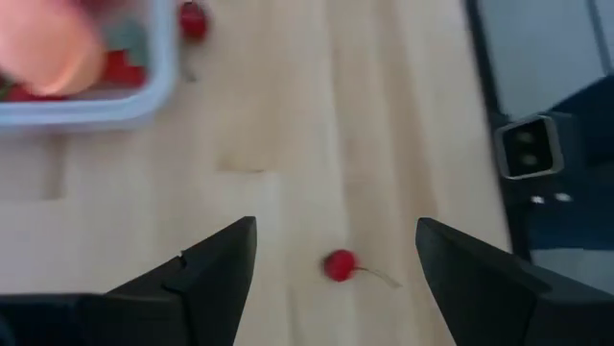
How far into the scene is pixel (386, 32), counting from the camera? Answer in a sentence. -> From the viewpoint of this photo, pixel (386, 32) is 0.265 m away.
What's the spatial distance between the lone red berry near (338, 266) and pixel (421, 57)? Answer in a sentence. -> The actual distance between the lone red berry near (338, 266) and pixel (421, 57) is close to 0.192 m.
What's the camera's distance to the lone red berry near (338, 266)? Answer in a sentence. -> The range from the camera to the lone red berry near (338, 266) is 0.204 m.
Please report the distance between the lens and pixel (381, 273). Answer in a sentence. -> Pixel (381, 273) appears at a camera distance of 0.225 m.
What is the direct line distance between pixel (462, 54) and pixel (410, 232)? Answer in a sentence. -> Pixel (410, 232) lies at a distance from pixel (462, 54) of about 0.172 m.
